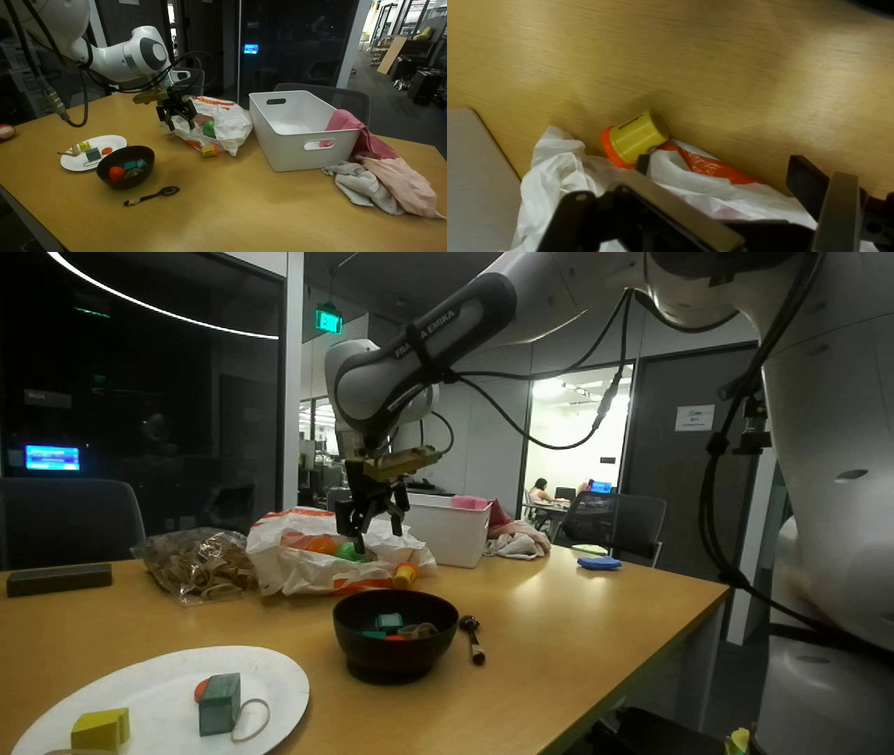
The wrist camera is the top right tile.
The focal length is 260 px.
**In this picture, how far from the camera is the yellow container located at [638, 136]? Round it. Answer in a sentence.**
Seen from the camera, the yellow container located at [638, 136] lies at a depth of 26 cm.

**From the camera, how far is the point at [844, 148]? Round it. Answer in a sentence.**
In camera coordinates, the point at [844, 148] has a depth of 24 cm.

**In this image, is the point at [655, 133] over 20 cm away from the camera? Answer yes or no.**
Yes.

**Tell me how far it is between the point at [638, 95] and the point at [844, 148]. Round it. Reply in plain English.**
Straight-line distance, the point at [638, 95] to the point at [844, 148]: 21 cm.

